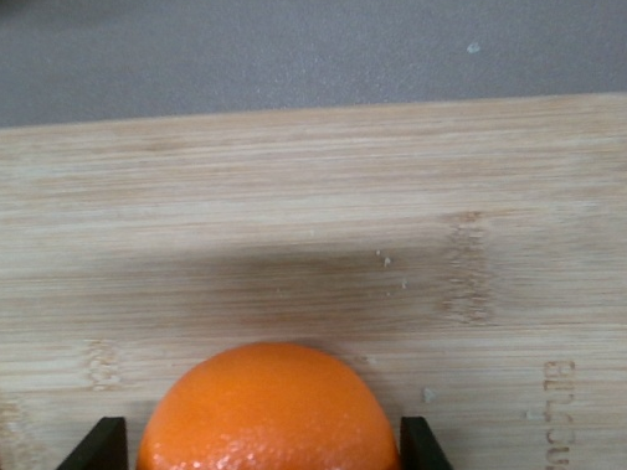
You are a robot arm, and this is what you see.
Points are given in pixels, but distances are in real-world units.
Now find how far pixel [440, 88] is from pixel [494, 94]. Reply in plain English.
Taking depth into account, pixel [494, 94] and pixel [440, 88] are 0.018 metres apart.
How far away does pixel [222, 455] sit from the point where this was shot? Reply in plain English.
From the viewpoint of this photo, pixel [222, 455] is 0.115 metres away.
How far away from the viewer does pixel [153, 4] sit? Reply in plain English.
From the lens, pixel [153, 4] is about 0.164 metres away.
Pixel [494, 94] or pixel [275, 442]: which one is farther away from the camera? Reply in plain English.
Between pixel [275, 442] and pixel [494, 94], the one that lies farther from the camera is pixel [494, 94].
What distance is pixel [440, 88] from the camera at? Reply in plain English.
The distance between the lens and pixel [440, 88] is 0.165 metres.
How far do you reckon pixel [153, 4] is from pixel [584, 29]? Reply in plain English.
The real-world distance between pixel [153, 4] and pixel [584, 29] is approximately 0.145 metres.
